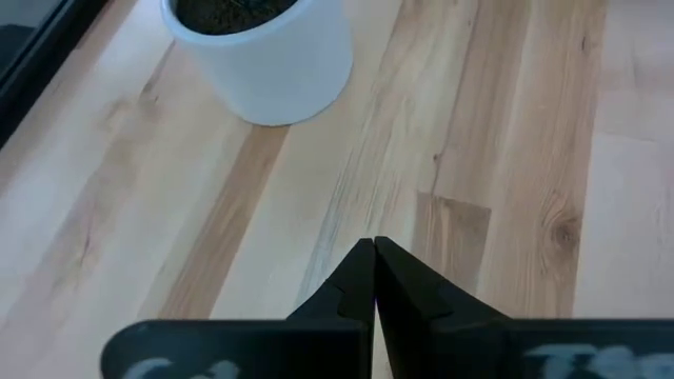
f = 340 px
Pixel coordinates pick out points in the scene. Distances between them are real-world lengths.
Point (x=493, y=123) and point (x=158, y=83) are 242 millimeters apart.
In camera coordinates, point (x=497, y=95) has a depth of 207 millimeters.
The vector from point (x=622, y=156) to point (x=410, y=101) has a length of 119 millimeters.
